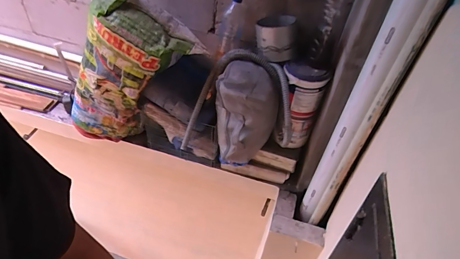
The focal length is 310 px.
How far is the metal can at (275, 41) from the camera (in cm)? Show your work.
Opposite edges: (275, 15), (275, 62)
True span ≈ 15.7 cm
Span in pixels = 62 − 15 = 47 px
Depth = focal length × true span / span in pixels = 310 × 15.7 / 47 = 103.6 cm
